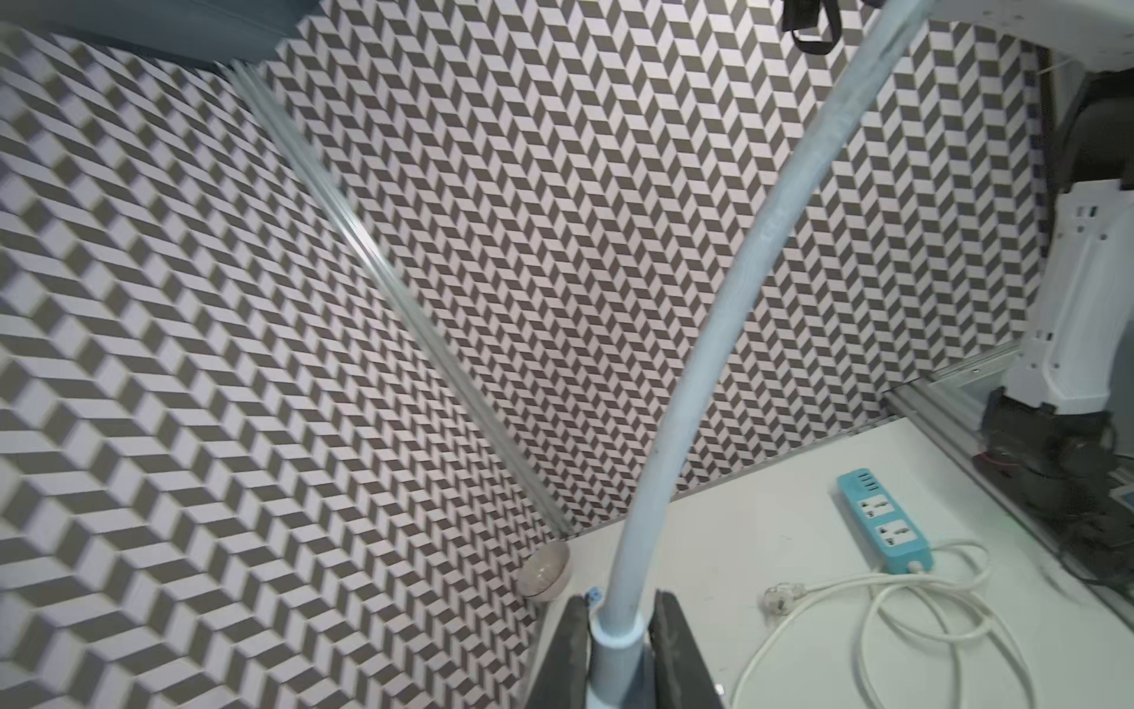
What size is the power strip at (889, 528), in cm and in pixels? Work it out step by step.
Physical size ≈ 13.9 cm
Opposite edges: (854, 470), (911, 564)
Size in the image = √((911 - 854)² + (564 - 470)²) = 110 px
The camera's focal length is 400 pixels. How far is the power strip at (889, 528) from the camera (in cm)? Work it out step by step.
Distance from the camera = focal length · physical size / size in the image = 400 · 13.9 / 110 = 50.5 cm
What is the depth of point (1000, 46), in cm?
51.0
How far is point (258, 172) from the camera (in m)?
0.552
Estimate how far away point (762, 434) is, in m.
0.794
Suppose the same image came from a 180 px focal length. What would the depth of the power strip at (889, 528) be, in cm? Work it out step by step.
Distance from the camera = focal length · physical size / size in the image = 180 · 13.9 / 110 = 22.7 cm
